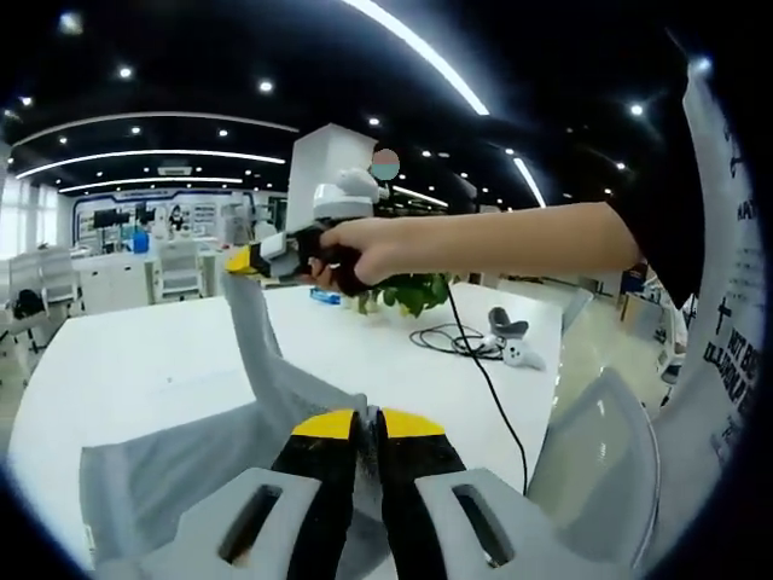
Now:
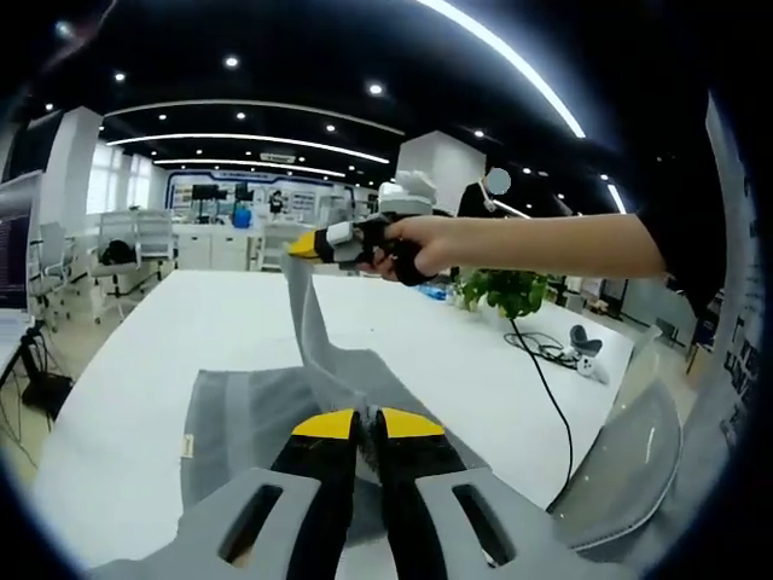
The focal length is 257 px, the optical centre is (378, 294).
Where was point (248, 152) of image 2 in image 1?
[146, 169]
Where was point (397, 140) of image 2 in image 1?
[291, 138]
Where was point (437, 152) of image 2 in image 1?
[331, 146]
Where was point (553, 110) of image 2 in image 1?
[454, 91]
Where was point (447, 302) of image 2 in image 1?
[343, 306]
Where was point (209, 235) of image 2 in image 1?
[108, 266]
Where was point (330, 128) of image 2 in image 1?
[223, 133]
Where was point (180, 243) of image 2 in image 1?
[82, 281]
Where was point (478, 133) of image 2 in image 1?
[374, 121]
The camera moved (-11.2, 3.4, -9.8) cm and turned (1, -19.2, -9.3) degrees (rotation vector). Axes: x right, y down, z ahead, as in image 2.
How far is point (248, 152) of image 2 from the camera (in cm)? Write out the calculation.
In image 1: (146, 169)
Lens distortion: too large to triangulate
Estimated depth ≈ 484.8 cm
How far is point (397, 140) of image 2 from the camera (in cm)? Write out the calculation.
In image 1: (291, 138)
Lens distortion: too large to triangulate
Estimated depth ≈ 421.6 cm
